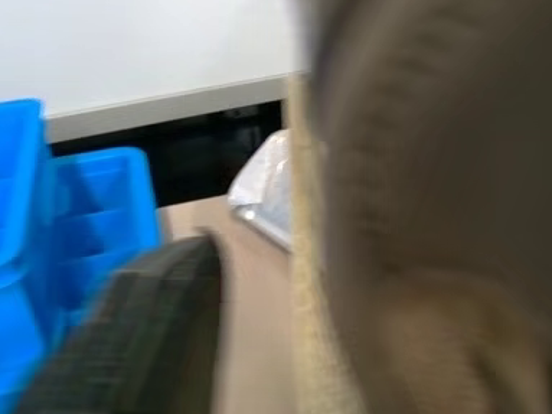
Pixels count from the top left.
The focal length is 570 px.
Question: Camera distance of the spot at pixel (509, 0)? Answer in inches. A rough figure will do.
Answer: I'd estimate 3 in.

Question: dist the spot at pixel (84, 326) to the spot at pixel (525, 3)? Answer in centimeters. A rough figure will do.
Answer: Close to 7 cm.

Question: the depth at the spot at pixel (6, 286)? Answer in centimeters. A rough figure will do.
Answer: Approximately 32 cm.

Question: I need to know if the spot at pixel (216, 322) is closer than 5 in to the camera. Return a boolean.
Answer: true

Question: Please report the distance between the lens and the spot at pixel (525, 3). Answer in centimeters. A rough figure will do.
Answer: Its depth is about 8 cm.

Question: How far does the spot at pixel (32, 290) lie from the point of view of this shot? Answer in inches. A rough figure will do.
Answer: The depth is 14 in.

